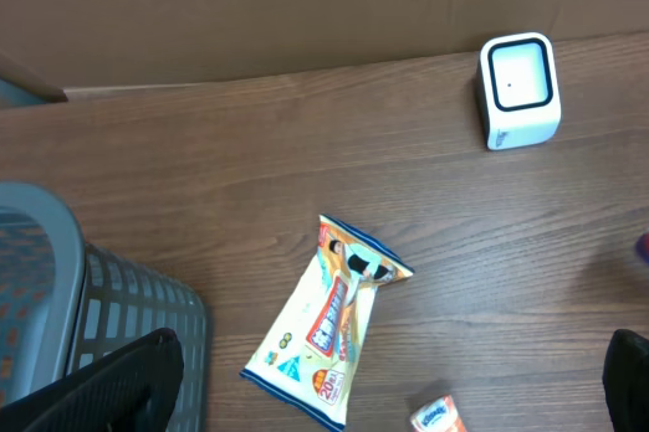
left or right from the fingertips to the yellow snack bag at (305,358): left
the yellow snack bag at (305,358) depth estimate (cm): 46.4
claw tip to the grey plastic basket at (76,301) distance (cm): 24.6
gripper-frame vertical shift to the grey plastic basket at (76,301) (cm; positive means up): -8.8
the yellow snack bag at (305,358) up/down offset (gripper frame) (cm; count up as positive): -28.6
